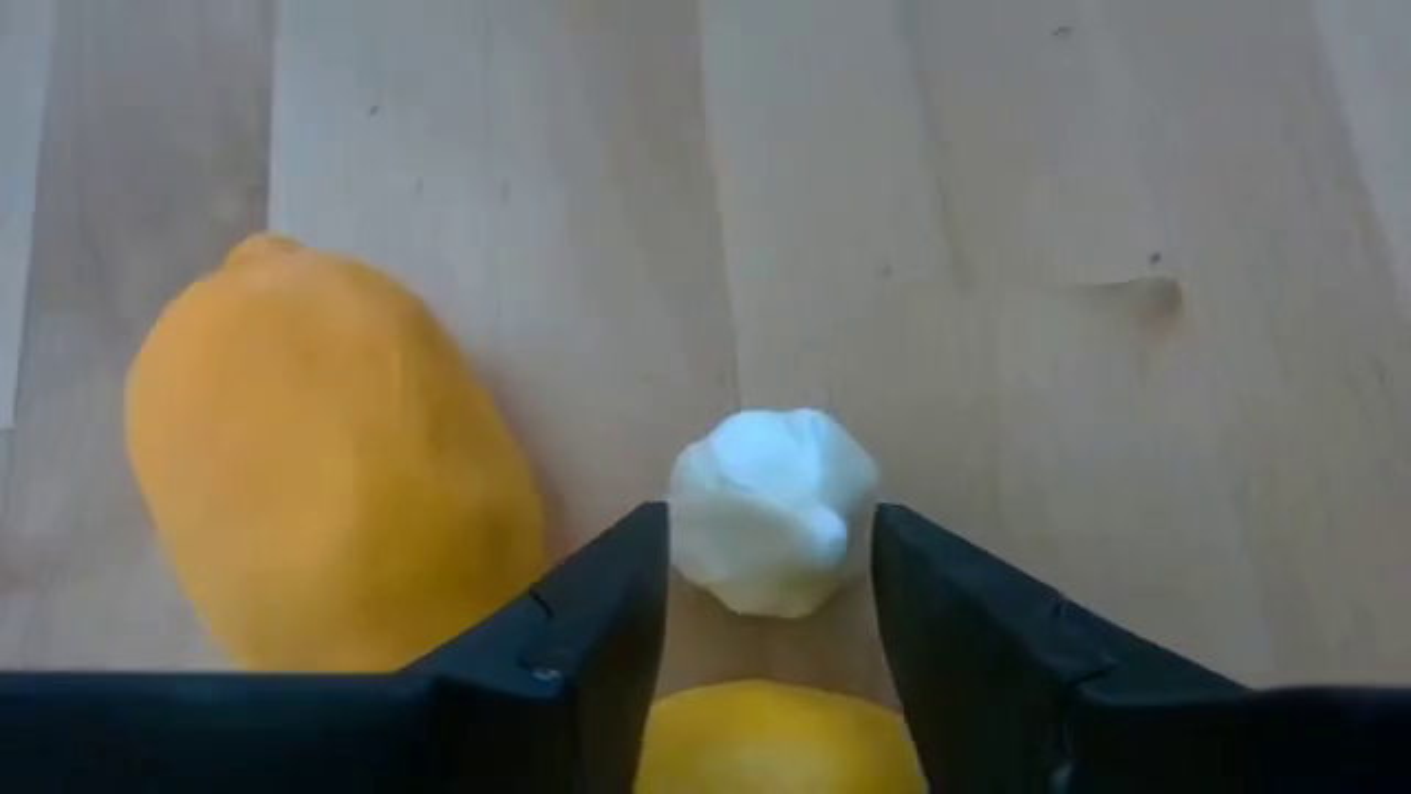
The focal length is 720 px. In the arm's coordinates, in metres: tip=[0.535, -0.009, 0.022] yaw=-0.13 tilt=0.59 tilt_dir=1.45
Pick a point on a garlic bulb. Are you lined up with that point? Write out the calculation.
Garlic bulb: at (772, 497)
Spot straight below the gripper: (777, 529)
Error right in the image ≈ -0.001 m
Error up in the image ≈ 0.005 m
Image right, in the arm's axes = (cos(yaw), sin(yaw)) = (cos(-0.13), sin(-0.13)) = (0.992, -0.130)
Image up, in the arm's axes = (-sin(yaw), cos(yaw)) = (0.130, 0.992)
Move = error right × image right + error up × image up = -0.001 × (0.992, -0.130) + 0.005 × (0.130, 0.992) = (0.000, 0.005) m
Target = tip + move = (0.535, -0.009) + (0.000, 0.005) = (0.535, -0.004) m
Distance to move = √(0.000² + 0.005²) = 0.005 m
Lined up (within 0.02 m)? 0.005 < 0.02, so yes
